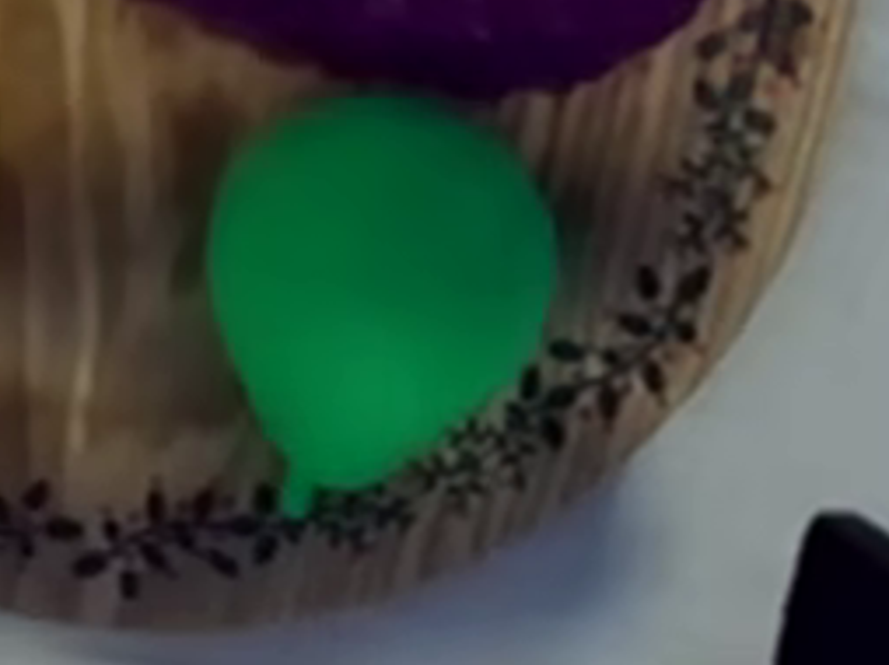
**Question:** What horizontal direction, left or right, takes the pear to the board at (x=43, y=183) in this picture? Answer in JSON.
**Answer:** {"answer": "left"}

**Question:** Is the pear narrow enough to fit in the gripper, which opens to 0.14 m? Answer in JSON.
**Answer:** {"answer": true}

